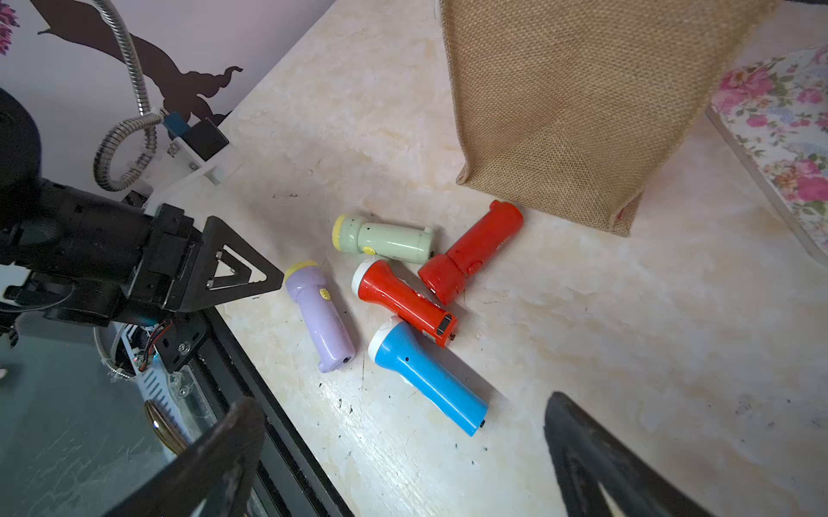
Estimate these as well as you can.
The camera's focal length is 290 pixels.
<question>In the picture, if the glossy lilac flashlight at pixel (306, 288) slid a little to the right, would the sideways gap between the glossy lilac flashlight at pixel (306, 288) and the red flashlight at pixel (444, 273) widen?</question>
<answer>No.</answer>
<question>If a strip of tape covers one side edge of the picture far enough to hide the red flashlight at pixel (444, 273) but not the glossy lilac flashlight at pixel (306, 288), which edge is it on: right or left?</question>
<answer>Right.</answer>
